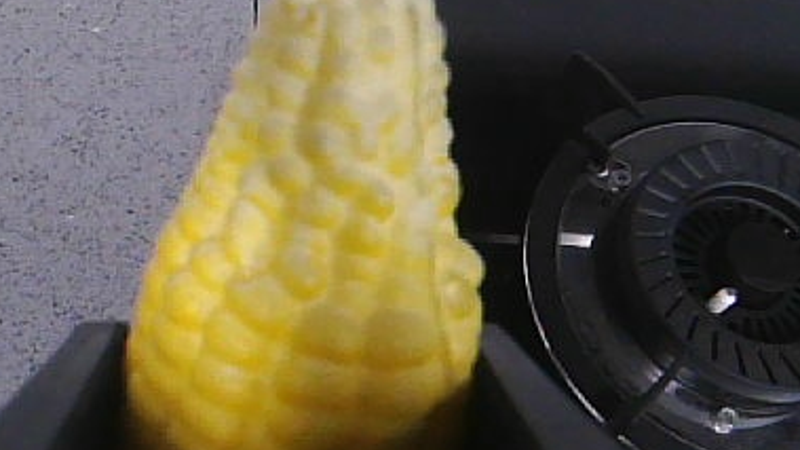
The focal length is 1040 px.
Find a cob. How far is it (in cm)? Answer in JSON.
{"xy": [300, 358], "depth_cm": 9.5}
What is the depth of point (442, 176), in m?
0.10
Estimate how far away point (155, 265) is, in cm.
10.9
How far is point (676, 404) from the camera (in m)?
0.42
